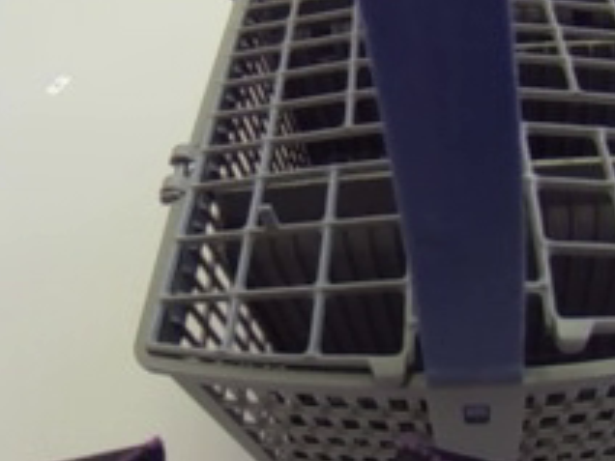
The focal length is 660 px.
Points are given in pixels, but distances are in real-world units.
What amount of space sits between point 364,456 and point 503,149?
111mm

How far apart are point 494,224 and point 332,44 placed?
0.12 metres

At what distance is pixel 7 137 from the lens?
438 millimetres

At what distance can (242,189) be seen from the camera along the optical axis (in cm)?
16.2

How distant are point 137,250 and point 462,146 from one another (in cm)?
26.4

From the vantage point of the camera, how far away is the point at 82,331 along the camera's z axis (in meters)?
0.31

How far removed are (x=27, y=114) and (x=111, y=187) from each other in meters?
0.14

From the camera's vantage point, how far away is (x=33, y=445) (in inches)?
10.70

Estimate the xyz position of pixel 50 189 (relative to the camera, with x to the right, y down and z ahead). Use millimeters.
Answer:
(-157, -27, 383)

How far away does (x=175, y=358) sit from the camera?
0.14m

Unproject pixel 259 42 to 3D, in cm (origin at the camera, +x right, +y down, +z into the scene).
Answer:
(-1.5, -6.1, 20.6)

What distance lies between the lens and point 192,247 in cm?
15.5

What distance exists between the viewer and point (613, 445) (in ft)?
0.52

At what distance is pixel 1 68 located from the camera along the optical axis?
512mm

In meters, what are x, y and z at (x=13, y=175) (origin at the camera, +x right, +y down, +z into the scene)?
(-0.195, -0.040, 0.407)

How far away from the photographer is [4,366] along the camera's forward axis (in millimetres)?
305
